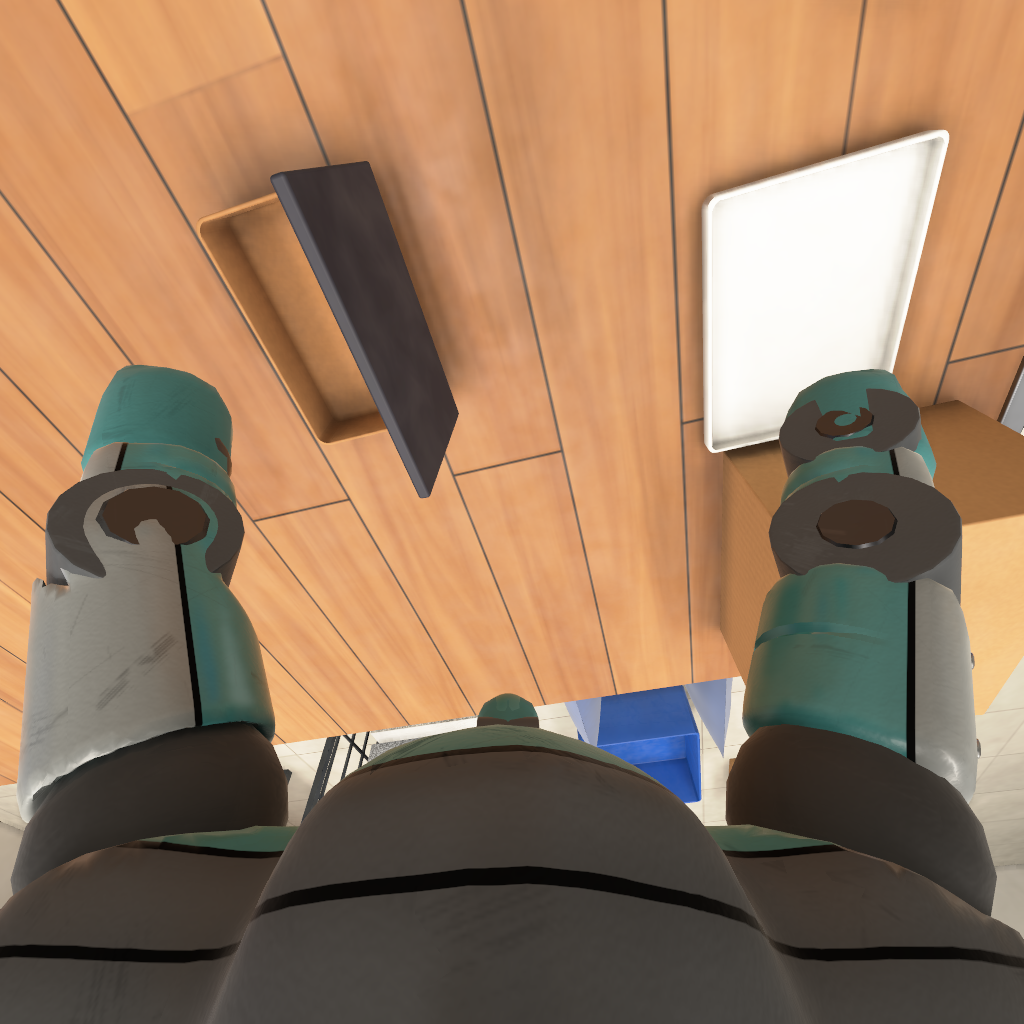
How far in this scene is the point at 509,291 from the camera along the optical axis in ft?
1.278

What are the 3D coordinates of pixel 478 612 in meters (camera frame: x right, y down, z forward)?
(-0.045, 0.136, 0.635)

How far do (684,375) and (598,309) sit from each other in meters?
0.104

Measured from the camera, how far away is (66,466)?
489 millimetres

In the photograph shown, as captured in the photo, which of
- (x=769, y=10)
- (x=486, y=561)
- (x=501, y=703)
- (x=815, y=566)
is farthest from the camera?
(x=486, y=561)

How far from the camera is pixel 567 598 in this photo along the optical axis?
0.619 meters

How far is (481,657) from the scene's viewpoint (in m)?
0.696

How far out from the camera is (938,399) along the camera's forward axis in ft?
1.483

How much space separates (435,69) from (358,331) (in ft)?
0.679

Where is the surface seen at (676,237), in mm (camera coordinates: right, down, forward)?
(129, -215, 367)

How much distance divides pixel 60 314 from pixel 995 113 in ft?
2.393

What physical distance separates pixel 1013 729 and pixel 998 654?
3580mm

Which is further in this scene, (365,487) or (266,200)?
(365,487)

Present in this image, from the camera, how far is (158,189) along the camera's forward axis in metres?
0.345

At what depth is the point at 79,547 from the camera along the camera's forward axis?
0.197 feet

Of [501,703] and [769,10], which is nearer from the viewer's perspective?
[501,703]

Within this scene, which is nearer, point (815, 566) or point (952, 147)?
point (815, 566)

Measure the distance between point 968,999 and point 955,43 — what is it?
0.500 meters

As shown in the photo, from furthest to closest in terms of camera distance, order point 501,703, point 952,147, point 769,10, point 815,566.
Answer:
point 952,147 > point 769,10 > point 501,703 > point 815,566

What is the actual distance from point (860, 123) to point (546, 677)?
692mm

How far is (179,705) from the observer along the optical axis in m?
0.053

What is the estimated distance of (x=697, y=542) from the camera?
56.1cm

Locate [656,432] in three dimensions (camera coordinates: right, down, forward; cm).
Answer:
(14.5, -8.0, 47.1)
